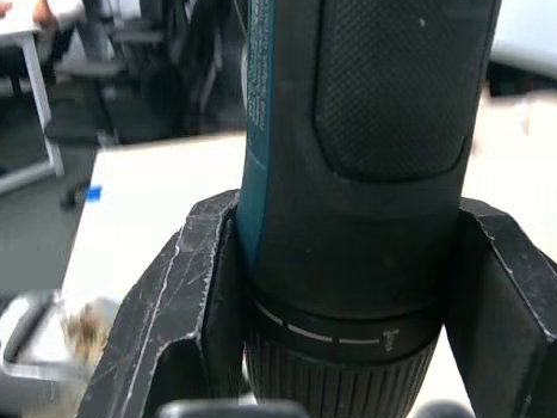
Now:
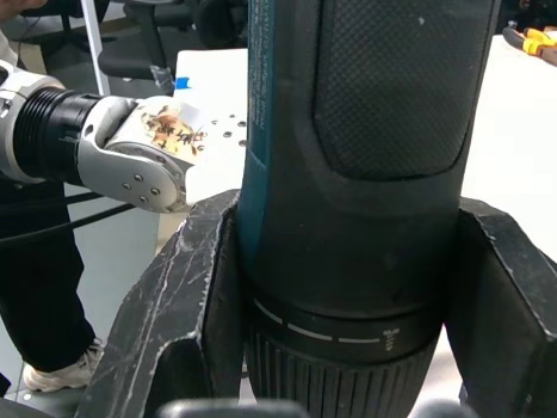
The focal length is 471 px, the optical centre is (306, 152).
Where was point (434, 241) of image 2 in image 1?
on the gripper
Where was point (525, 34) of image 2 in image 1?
hidden
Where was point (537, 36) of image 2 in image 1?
hidden
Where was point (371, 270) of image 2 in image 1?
on the gripper
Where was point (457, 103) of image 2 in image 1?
on the gripper
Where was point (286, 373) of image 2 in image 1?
on the gripper
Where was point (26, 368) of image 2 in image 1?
out of view
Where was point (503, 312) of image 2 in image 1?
on the gripper
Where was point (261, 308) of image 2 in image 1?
on the gripper
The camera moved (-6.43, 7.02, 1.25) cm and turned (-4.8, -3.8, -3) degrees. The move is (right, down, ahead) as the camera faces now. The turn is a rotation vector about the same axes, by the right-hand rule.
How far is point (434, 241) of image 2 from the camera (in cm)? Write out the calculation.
In image 1: it moves with the camera, so can't triangulate
Depth ≈ 7.3 cm
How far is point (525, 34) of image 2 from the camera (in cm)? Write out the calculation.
In image 1: hidden, so can't triangulate
Depth ≈ 71.4 cm
